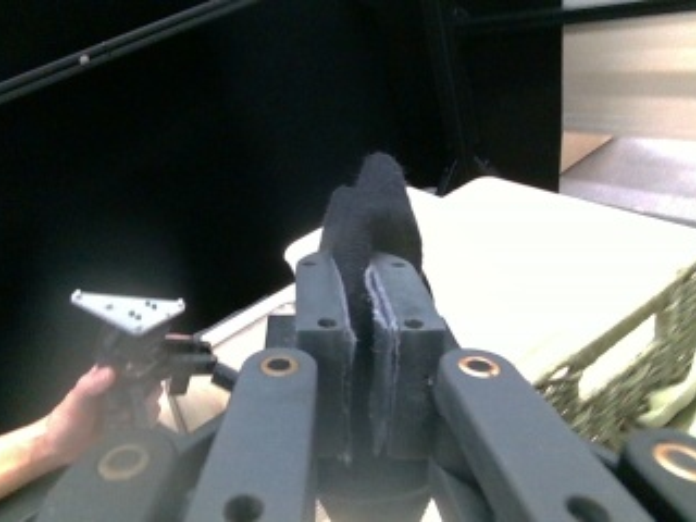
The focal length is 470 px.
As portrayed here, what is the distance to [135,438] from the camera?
0.058 m

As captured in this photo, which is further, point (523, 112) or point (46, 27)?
point (523, 112)

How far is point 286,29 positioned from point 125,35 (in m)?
0.434

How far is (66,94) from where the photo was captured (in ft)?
3.518

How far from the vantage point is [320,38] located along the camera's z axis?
1.366 meters

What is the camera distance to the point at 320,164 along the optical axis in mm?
1505

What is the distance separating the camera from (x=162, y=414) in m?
0.527

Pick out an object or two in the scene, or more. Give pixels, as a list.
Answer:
- cloth (375, 214)

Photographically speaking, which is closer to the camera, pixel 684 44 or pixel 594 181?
pixel 684 44

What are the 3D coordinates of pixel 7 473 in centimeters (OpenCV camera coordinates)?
(-31.7, 19.8, 41.0)

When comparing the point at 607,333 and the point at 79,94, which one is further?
the point at 79,94

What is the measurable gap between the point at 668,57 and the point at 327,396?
1.739m

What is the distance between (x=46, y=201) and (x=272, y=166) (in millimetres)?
624

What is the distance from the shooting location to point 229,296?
1.495 metres

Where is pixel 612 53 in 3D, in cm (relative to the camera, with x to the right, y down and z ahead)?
(82.2, -65.1, 154.5)

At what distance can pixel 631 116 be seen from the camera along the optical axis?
5.245 ft

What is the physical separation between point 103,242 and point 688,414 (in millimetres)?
1280

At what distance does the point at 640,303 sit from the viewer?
0.321 metres
